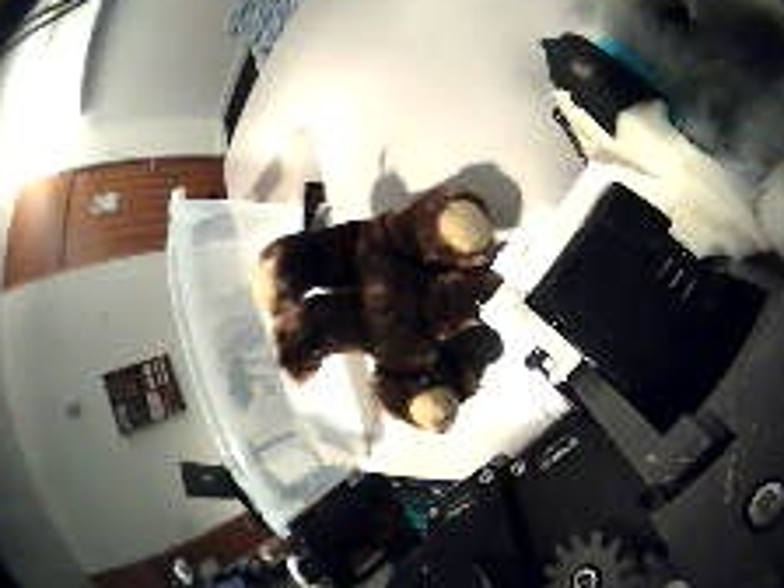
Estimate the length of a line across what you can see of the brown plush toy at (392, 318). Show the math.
Actual size ≈ 16.3 cm
Endpoints: (361, 223), (428, 429)
Apparent size = √((428 - 361)² + (429 - 223)²) = 217 px
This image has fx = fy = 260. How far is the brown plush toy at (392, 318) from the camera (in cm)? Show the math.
Depth = focal length × actual size / apparent size = 260 × 16.3 / 217 = 19.5 cm
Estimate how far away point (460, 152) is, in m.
0.200
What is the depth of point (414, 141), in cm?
22.4
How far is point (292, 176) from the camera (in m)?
0.368
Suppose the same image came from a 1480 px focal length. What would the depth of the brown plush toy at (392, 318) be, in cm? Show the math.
Depth = focal length × actual size / apparent size = 1480 × 16.3 / 217 = 111.2 cm
